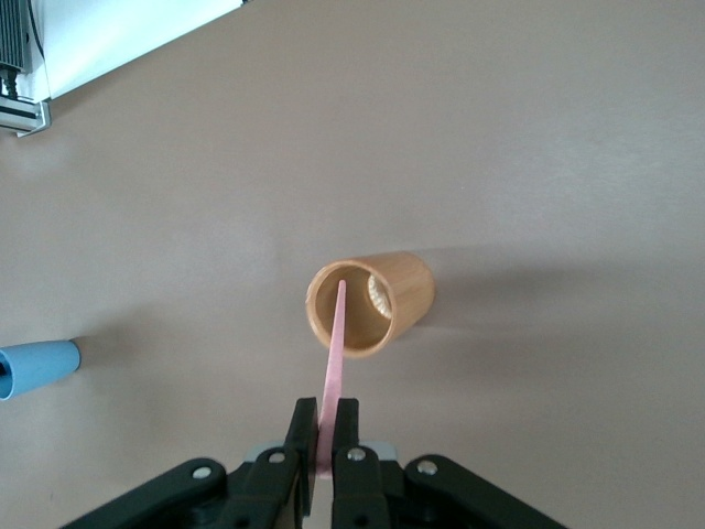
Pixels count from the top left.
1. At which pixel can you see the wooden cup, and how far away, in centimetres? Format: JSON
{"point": [375, 303], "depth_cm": 46.0}
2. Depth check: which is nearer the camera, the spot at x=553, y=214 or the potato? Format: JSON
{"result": null}
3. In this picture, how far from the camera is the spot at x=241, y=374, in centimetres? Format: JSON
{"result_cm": 56.6}
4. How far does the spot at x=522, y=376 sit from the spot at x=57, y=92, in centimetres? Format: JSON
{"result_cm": 79.9}
